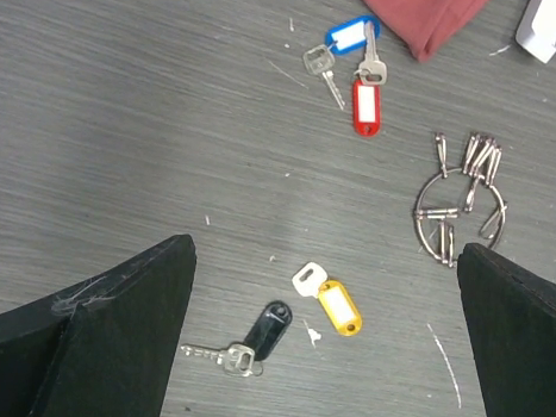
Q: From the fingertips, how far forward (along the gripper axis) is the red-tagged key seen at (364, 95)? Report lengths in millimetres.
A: I'd say 219 millimetres.
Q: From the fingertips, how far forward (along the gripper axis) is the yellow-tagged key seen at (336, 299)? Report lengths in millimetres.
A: I'd say 86 millimetres.
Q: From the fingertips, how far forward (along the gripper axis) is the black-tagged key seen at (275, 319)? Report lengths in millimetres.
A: I'd say 70 millimetres.
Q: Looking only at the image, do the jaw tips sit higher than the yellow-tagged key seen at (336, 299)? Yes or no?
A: Yes.
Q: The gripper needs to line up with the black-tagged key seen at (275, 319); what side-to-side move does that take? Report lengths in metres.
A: About 0.042 metres left, I think.
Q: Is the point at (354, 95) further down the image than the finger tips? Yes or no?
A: No.
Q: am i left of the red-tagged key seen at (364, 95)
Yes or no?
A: yes
